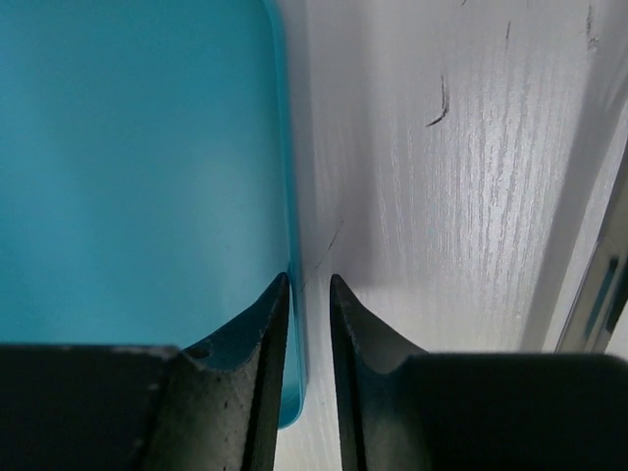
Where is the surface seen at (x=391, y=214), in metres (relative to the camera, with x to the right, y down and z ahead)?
(0.026, -0.007, 0.134)

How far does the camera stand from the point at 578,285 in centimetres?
13.3

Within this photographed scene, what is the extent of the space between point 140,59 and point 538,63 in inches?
4.80

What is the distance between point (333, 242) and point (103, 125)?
9.3 cm

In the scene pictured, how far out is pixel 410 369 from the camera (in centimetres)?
3.5

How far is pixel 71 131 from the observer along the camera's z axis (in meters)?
0.141

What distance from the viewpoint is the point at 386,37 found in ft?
0.365

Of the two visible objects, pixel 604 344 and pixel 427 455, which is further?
pixel 604 344

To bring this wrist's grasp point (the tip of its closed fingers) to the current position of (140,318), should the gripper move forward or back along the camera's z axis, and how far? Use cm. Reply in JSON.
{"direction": "forward", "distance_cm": 2.6}

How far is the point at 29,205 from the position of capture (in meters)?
0.158

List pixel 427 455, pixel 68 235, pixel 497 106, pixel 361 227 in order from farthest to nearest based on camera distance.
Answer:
pixel 68 235, pixel 361 227, pixel 497 106, pixel 427 455

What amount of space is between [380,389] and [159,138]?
0.122 metres

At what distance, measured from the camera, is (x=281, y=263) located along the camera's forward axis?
15.0cm

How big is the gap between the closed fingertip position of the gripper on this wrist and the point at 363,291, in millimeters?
22

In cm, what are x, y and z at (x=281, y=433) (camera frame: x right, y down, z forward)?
(-1.8, 10.1, 19.5)

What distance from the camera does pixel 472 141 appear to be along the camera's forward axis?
0.391 ft

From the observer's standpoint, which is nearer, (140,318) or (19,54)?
(19,54)

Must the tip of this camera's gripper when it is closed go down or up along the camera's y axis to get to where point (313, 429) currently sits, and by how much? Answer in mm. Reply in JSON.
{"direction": "down", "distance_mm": 78}

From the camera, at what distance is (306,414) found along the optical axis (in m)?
0.186

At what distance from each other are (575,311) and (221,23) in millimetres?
155

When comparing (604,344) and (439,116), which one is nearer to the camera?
(439,116)

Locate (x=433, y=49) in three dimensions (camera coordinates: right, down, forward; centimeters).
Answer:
(3.4, -5.4, 11.1)

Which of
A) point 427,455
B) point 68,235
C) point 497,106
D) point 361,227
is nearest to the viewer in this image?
point 427,455

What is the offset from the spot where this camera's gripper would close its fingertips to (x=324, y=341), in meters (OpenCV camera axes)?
(0.007, 0.028, 0.014)

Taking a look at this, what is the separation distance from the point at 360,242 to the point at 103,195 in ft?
0.335

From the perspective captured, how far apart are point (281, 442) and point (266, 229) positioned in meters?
0.122

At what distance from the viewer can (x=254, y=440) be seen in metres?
0.069
